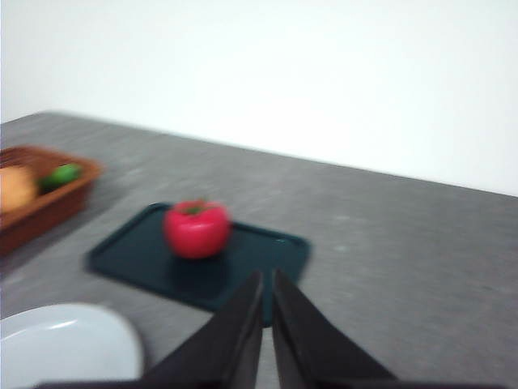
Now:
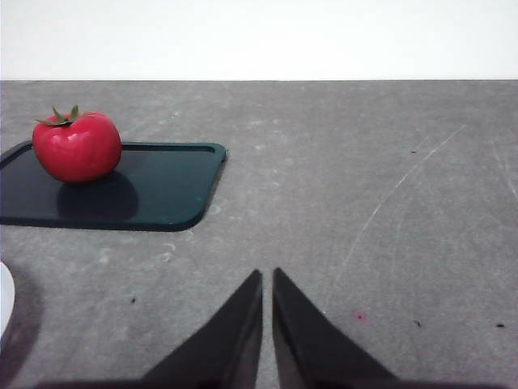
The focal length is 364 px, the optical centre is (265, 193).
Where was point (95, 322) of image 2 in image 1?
out of view
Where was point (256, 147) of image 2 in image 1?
[339, 247]
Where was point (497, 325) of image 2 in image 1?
out of view
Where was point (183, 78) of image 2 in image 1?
[283, 153]
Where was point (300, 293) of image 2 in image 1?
on the gripper
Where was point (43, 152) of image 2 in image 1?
[171, 234]
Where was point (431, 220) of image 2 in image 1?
[488, 375]
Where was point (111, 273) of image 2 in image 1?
hidden
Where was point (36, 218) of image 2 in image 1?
[159, 288]
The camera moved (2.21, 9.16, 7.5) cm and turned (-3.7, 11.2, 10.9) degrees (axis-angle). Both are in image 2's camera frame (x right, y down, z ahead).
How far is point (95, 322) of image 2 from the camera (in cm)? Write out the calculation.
Same point in image 1: out of view, so can't triangulate
Depth by eye ≈ 24.9 cm
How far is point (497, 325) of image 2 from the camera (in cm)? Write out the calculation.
Same point in image 1: out of view, so can't triangulate
Depth by eye ≈ 23.6 cm
